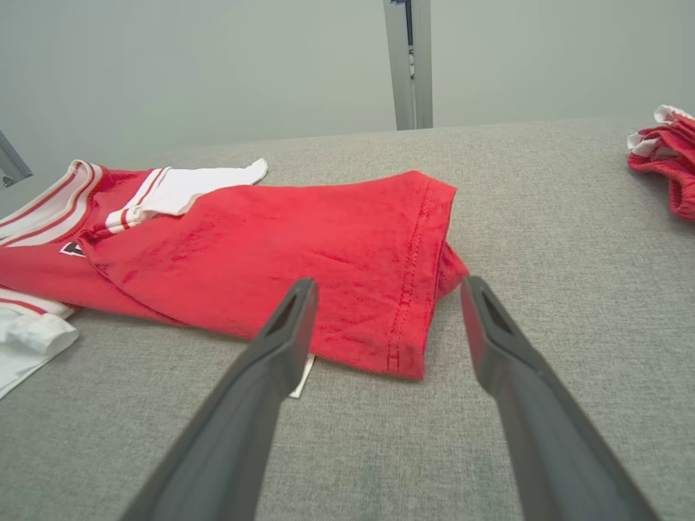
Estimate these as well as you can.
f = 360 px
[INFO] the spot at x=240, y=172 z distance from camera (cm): 38.1
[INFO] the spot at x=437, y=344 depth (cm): 19.0
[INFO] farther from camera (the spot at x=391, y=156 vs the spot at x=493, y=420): spot at x=391, y=156
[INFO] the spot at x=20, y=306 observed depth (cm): 25.1
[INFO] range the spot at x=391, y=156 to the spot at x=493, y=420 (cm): 27.2
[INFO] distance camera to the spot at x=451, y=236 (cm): 24.8
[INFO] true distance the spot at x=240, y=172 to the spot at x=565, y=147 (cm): 32.3
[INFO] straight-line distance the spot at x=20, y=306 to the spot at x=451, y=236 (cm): 29.7
